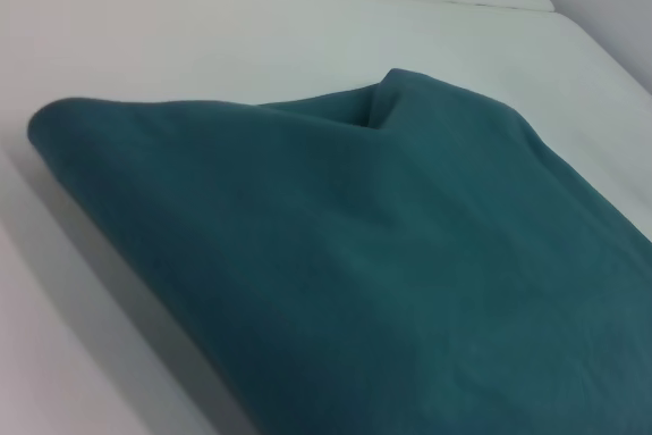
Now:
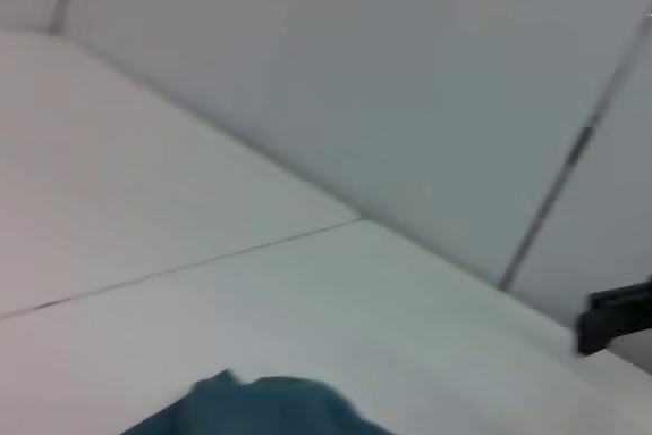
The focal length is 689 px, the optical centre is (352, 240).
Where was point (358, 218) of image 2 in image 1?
[550, 10]
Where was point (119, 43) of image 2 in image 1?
out of view
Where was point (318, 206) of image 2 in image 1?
out of view
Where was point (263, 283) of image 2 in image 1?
[442, 40]
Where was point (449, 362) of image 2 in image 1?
[627, 190]
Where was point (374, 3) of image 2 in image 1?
out of view
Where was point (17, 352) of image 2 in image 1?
[175, 16]
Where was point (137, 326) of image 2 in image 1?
[304, 36]
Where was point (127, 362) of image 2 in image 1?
[288, 68]
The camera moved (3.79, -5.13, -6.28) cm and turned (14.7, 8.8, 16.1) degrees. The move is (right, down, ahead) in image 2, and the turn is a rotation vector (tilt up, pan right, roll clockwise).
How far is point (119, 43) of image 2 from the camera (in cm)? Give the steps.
Same point in image 1: out of view, so can't triangulate
Estimated depth ≈ 100.2 cm
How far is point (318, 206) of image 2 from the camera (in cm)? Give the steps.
Same point in image 1: out of view, so can't triangulate
Estimated depth ≈ 82.0 cm
